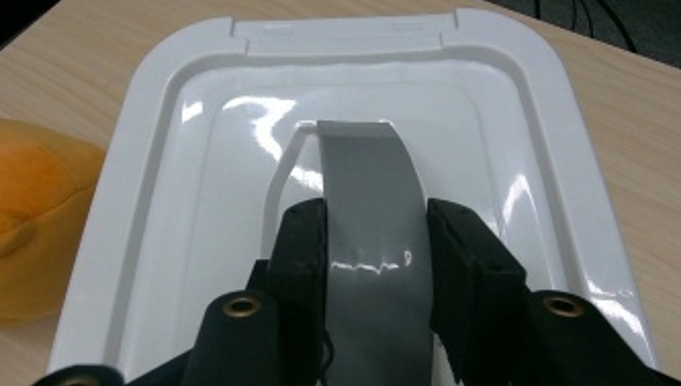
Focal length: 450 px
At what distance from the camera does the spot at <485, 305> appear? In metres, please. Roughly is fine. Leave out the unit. 0.07
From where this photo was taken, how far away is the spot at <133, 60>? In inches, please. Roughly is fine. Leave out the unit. 14
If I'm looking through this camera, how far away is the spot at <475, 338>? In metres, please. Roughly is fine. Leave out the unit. 0.08
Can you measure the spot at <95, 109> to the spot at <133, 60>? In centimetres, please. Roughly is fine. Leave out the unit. 5
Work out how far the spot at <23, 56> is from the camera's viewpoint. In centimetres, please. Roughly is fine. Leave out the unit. 37
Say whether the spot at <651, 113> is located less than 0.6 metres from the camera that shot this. Yes
